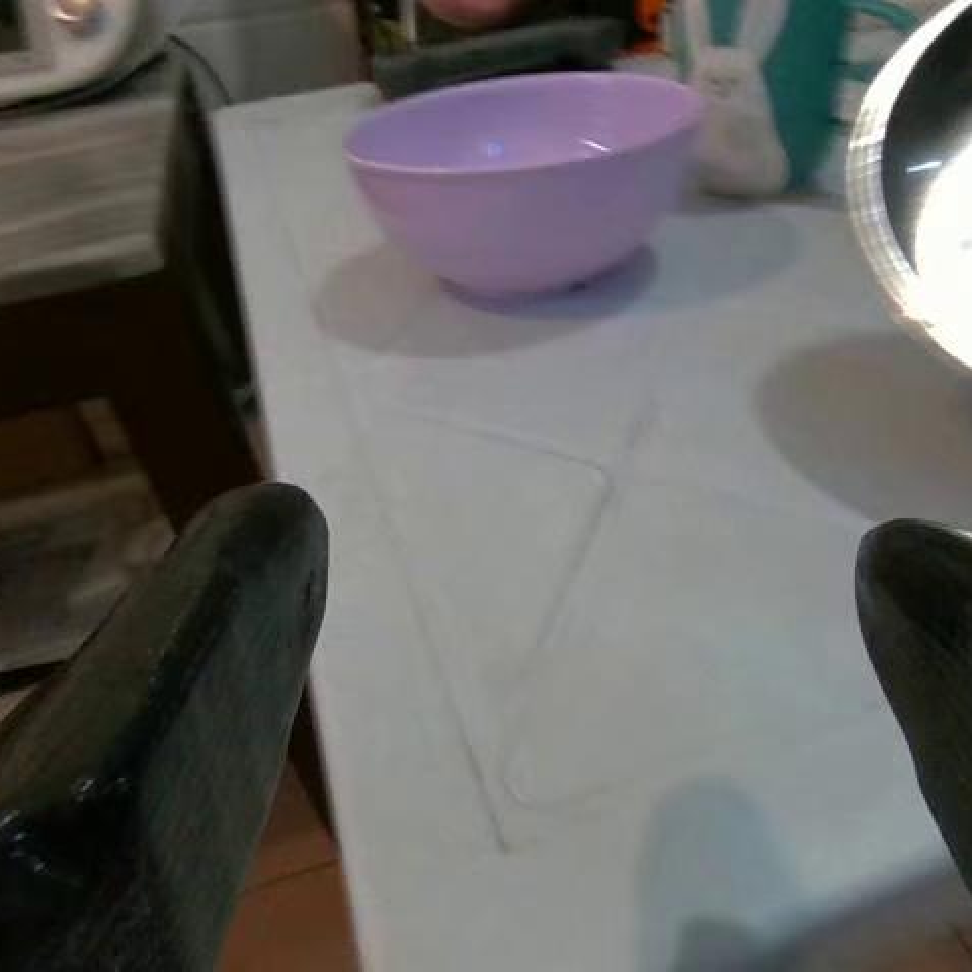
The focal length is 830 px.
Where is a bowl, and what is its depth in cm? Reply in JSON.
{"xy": [525, 183], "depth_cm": 27.7}
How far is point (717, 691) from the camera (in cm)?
17.9
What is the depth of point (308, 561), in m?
0.092
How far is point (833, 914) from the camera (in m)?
0.142
